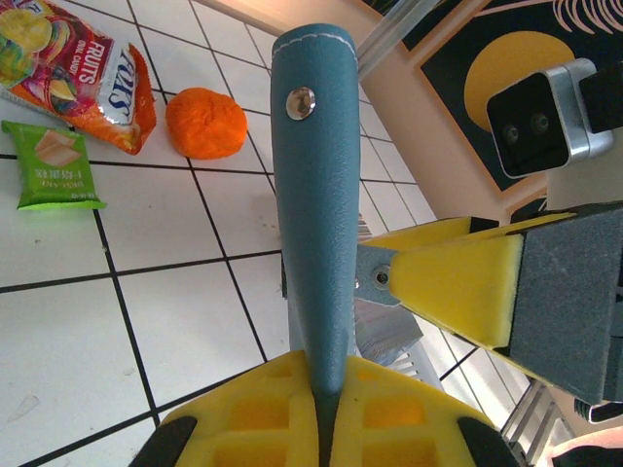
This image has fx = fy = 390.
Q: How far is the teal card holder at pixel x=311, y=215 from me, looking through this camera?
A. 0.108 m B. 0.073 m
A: B. 0.073 m
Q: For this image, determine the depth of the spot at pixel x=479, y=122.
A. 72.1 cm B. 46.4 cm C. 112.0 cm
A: A. 72.1 cm
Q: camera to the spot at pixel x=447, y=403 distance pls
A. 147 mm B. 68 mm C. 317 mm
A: B. 68 mm
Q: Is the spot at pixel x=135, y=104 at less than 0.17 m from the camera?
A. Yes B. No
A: B. No
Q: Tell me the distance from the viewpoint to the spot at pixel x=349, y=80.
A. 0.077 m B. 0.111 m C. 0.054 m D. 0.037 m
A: A. 0.077 m
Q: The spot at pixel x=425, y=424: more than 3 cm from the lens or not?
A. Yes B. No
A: A. Yes
